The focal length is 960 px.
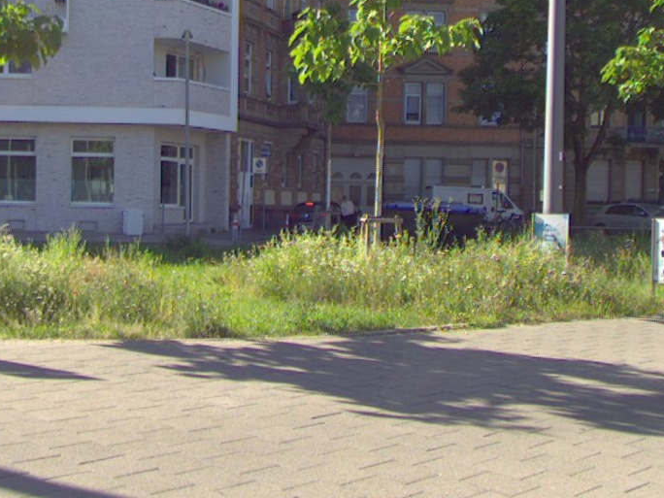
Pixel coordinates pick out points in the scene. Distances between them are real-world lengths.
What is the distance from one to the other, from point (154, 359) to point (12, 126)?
91.1 ft

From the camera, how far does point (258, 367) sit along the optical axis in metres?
7.72

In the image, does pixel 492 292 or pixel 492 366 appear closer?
pixel 492 366

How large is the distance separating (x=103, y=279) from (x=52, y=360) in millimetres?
2632

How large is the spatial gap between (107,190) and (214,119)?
4.73 m

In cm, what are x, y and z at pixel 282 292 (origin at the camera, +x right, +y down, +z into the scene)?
(-68, 56, 1292)

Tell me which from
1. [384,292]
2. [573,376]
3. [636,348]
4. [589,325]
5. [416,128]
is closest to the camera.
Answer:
[573,376]

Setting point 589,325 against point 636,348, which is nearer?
point 636,348

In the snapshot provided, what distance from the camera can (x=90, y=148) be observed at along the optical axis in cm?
3379

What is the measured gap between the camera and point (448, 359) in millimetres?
8603

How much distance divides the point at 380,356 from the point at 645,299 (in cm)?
630

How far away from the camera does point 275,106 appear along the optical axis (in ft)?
138

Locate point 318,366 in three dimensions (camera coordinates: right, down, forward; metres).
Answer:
(-0.13, 0.91, 7.90)

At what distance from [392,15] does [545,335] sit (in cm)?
551

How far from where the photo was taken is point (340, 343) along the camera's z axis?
9046mm

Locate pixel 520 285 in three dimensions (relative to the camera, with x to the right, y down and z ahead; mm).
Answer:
(2369, 447, 12850)

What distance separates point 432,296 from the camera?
12087mm

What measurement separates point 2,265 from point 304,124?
3278 cm

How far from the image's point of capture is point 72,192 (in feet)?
111

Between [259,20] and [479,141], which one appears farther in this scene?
[479,141]

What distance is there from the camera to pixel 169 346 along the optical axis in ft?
27.4

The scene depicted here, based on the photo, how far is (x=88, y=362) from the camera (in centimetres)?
735

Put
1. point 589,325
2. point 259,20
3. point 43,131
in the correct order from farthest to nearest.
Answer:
point 259,20 → point 43,131 → point 589,325
